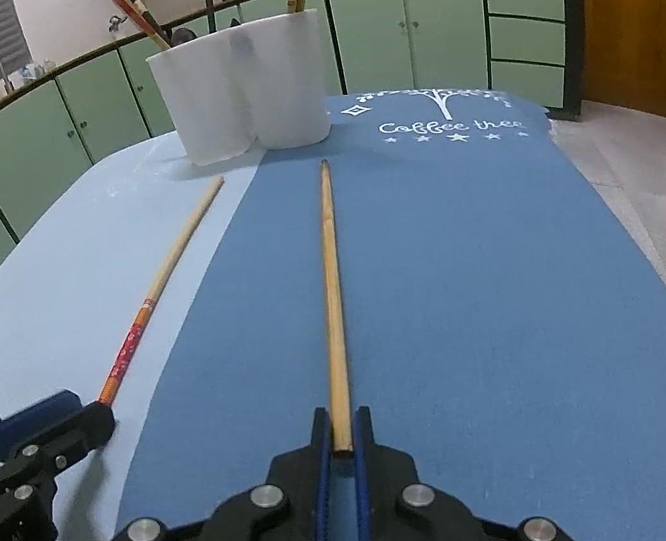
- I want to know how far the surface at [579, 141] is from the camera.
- approximately 142 cm
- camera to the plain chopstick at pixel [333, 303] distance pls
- approximately 17 cm
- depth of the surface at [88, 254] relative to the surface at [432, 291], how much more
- approximately 10 cm
